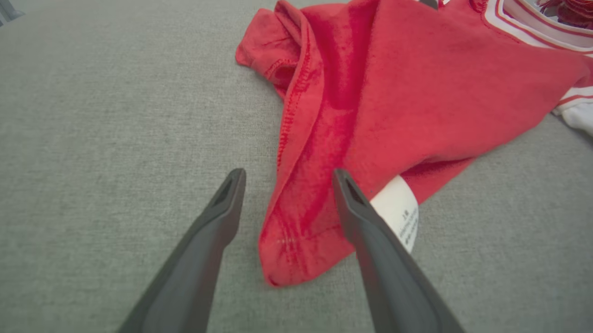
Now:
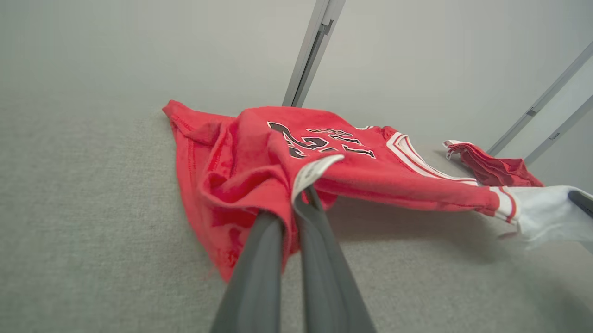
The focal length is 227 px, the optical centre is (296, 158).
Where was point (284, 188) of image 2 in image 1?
moved
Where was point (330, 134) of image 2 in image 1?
out of view
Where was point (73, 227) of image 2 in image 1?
[209, 18]
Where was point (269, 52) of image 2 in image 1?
out of view
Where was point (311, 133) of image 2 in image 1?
out of view
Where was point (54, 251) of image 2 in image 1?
[202, 23]
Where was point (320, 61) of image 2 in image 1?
out of view
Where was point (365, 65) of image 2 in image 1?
out of view
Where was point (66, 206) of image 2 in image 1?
[203, 12]
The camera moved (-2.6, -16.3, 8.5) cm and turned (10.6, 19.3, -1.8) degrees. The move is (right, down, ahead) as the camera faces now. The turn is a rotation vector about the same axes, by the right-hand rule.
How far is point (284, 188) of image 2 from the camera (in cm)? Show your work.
Same point in image 1: it moved, so can't triangulate
Depth ≈ 8.9 cm
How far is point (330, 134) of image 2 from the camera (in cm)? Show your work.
Same point in image 1: out of view, so can't triangulate
Depth ≈ 34.3 cm
